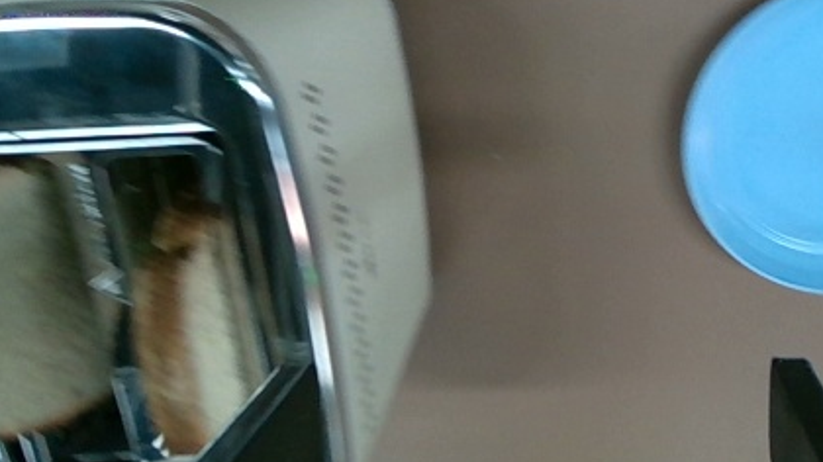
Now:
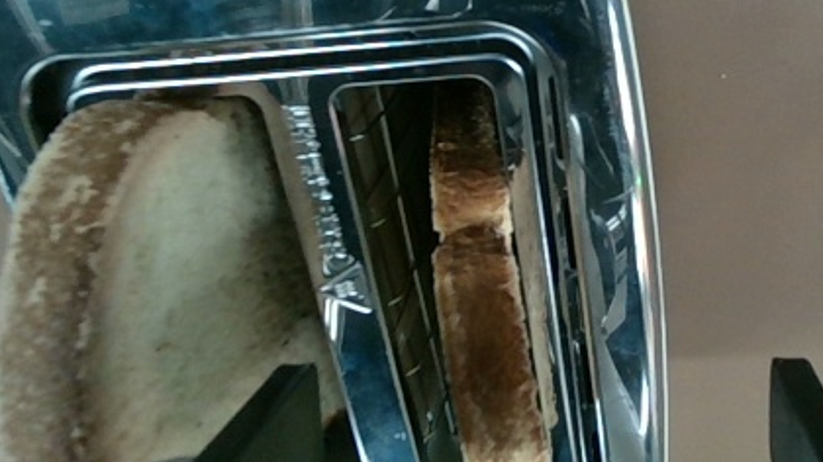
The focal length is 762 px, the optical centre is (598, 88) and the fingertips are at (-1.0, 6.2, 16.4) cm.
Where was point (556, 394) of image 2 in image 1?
[242, 361]
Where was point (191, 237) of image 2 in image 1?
out of view
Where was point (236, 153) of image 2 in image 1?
[42, 195]
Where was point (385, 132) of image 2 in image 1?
[159, 185]
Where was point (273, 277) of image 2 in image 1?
[65, 278]
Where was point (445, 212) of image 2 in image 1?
[168, 236]
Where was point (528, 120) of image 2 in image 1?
[225, 181]
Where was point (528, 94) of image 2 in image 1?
[225, 166]
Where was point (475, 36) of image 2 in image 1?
[187, 130]
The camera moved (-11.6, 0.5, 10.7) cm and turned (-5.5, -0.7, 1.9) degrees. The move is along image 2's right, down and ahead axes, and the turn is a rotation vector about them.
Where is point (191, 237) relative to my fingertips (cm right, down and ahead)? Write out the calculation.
In image 1: out of view, so can't triangulate
Estimated depth ≈ 16.0 cm
Right of the camera = (x - centre x) * depth / focal length = (191 - 598) * 16.0 / 762 = -8.5 cm
Down from the camera = (y - centre y) * depth / focal length = (237 - 88) * 16.0 / 762 = 3.1 cm
From the fingertips = (right, down, depth) - fingertips = (-8.5, 3.1, 16.0) - (-1.0, 6.2, 16.4) = (-7.5, -3.1, -0.4) cm
Between the fingers? no
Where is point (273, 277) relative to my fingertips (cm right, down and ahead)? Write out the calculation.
In image 1: (65, 278)
Lens distortion: small
Without the rotation = (65, 278) rotated by (5.5, 0.7, -1.9) degrees = (94, 217)
Parallax in x = 94 - 273 = -179 px
Pixels from centre = 94 - 598 = -504 px
Depth = (focal length * move right - pixels from centre * move ahead) / parallax = (762 * (-11.6) - (-504) * 10.7) / (-179) = (-8839.2 - (-5392.8)) / (-179) = -3446.4 / (-179) = 19.3 cm
Right of the camera = (x - centre x) * depth / focal length = (273 - 598) * 19.3 / 762 = -8.2 cm
Down from the camera = (y - centre y) * depth / focal length = (277 - 88) * 19.3 / 762 = 4.8 cm
From the fingertips = (right, down, depth) - fingertips = (-8.2, 4.8, 19.3) - (-1.0, 6.2, 16.4) = (-7.2, -1.4, 2.9) cm
Between the fingers? no
